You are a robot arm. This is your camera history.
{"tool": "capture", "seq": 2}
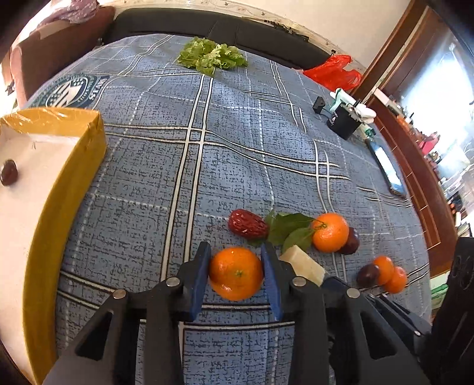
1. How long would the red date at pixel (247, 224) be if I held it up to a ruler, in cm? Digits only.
3.3
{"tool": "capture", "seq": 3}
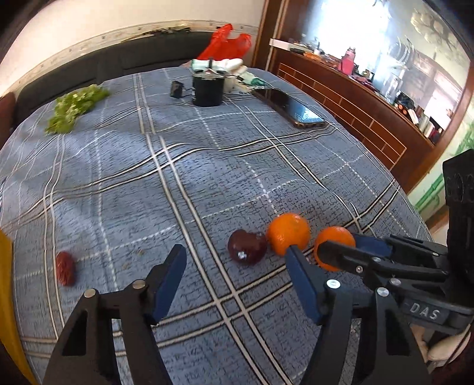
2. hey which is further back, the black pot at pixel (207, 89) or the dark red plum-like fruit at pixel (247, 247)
black pot
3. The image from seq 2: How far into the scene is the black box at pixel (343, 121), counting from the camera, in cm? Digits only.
27.7
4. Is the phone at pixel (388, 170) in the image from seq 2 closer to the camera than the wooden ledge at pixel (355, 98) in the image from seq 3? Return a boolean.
True
